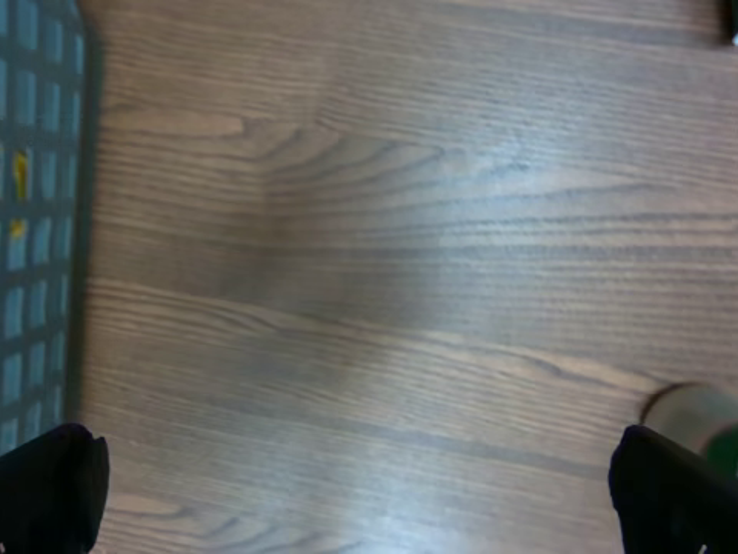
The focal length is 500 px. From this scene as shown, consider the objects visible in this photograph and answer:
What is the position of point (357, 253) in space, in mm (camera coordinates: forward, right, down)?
(336, -8, -16)

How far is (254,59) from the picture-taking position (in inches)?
12.68

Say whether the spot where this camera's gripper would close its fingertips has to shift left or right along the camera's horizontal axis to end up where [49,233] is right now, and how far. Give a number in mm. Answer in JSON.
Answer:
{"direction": "left", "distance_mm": 174}

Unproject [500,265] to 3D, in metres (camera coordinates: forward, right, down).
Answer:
(0.335, 0.086, -0.008)

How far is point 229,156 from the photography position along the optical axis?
33.0cm

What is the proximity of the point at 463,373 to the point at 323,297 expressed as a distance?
0.109 metres

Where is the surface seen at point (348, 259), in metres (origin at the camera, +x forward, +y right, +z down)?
(0.337, -0.015, -0.012)

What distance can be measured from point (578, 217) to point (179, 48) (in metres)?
0.284

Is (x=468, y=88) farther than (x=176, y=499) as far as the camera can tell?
No

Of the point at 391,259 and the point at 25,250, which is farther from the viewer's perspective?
the point at 391,259

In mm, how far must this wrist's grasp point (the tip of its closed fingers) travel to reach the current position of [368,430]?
268

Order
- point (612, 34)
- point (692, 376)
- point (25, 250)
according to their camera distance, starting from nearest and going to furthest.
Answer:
point (25, 250) → point (612, 34) → point (692, 376)

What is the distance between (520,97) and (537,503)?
276 millimetres

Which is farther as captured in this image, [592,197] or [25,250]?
[592,197]

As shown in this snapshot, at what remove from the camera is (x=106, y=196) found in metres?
0.335

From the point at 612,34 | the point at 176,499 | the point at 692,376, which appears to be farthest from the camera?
the point at 176,499

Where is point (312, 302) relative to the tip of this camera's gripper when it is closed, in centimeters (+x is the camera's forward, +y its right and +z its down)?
(24.7, -3.2, -1.7)

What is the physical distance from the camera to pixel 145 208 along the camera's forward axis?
336mm

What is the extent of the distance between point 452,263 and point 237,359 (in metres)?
0.163

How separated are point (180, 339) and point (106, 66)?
0.192 meters

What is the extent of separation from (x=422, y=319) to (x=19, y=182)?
246 mm

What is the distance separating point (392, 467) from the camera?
35.6cm

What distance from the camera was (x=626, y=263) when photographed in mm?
333

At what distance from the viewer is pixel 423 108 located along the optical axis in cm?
32.3

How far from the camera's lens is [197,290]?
13.48 inches

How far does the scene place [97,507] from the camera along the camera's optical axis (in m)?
0.093

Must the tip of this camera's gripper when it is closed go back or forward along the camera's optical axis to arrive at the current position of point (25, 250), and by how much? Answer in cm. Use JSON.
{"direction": "forward", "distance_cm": 15.5}
